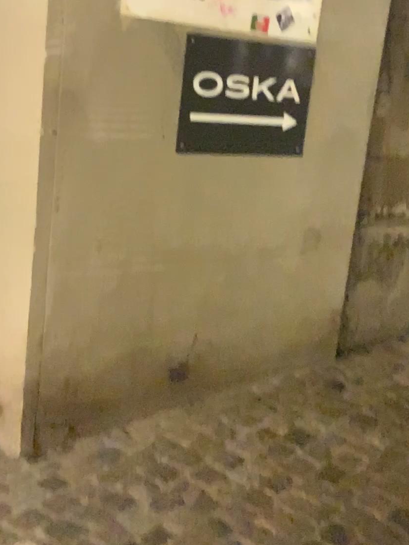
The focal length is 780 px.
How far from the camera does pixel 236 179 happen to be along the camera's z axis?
2787 mm

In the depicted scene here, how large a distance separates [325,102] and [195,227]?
27.4 inches

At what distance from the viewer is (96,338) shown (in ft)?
8.73

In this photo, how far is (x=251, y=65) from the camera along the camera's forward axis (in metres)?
2.68

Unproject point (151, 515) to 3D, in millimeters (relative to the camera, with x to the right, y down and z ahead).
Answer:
(-150, 689, 2276)

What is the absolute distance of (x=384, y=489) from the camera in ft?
8.05

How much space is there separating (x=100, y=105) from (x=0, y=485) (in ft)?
3.94

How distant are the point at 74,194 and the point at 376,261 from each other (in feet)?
5.02

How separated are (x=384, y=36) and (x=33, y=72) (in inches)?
58.6

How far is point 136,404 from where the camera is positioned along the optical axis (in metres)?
2.84

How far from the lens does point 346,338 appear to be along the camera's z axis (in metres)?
3.41

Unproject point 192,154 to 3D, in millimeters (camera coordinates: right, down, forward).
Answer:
(-42, -407, 2659)

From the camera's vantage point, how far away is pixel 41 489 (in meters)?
2.41

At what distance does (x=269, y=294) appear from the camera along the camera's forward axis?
3.03m

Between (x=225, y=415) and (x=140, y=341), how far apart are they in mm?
421

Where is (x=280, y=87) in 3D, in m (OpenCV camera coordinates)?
(0.27, -0.67, 2.77)

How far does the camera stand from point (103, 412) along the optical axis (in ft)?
9.12
